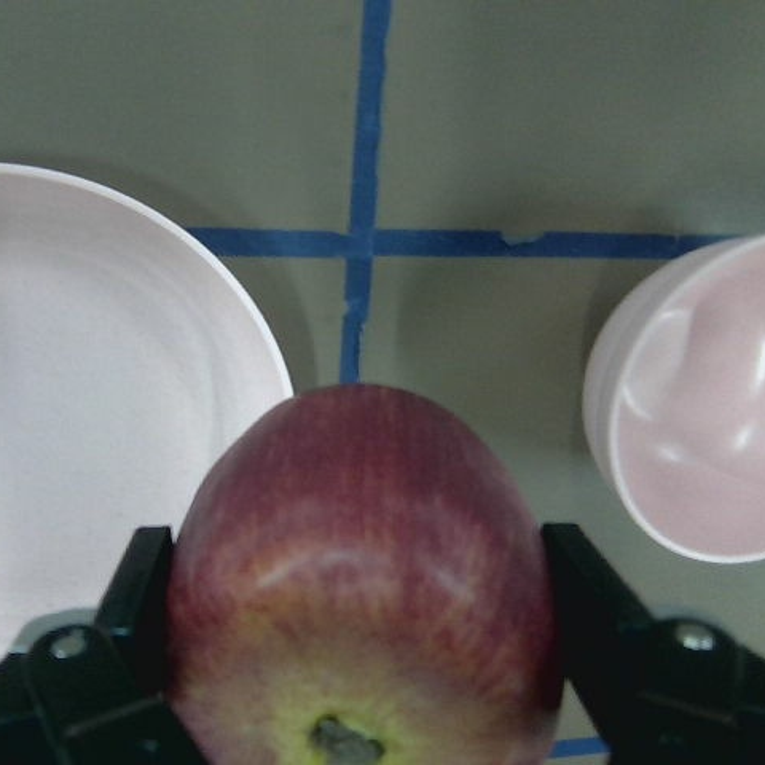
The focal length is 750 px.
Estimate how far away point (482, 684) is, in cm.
11.7
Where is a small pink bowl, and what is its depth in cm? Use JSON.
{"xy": [690, 394], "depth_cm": 31.5}
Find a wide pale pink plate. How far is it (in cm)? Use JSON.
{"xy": [21, 365], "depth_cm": 26.8}
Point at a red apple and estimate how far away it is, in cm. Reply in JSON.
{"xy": [360, 617], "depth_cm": 11.6}
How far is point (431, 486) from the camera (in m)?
0.127
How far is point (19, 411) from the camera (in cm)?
27.3
